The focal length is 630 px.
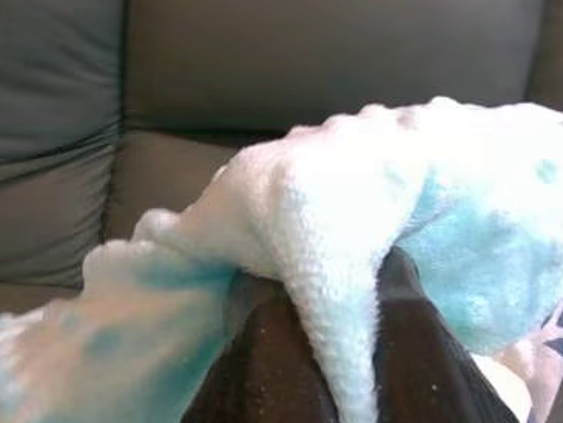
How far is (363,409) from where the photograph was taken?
0.063 metres

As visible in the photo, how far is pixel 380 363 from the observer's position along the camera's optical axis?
0.217 feet

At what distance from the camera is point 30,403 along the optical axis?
109mm

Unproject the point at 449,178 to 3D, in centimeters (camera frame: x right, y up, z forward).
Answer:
(2.8, 0.5, 10.6)

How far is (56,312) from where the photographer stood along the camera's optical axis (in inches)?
5.08

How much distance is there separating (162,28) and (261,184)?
2.771ft

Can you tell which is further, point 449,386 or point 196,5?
point 196,5

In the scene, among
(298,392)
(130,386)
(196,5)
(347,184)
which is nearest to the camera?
(298,392)

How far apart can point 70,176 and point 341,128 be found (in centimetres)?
89.9

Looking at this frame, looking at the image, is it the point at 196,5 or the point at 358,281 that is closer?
the point at 358,281

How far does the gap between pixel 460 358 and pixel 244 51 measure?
82.3 centimetres

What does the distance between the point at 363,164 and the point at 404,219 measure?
0.010 meters

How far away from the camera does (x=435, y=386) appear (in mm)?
63

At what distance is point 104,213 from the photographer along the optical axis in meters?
0.957

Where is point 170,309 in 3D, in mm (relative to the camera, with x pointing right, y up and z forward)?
(-19, -17, 109)

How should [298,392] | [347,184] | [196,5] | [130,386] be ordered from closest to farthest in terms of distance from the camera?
[298,392] → [347,184] → [130,386] → [196,5]

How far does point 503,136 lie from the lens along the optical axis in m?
0.124

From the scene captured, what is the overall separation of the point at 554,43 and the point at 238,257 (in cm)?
88.1

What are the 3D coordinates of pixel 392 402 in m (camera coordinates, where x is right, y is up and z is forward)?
(0.011, -0.019, 0.062)

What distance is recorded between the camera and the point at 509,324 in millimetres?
123

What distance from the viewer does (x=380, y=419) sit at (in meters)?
0.063

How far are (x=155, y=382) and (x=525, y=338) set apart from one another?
0.261 ft

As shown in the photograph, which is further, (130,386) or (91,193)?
(91,193)
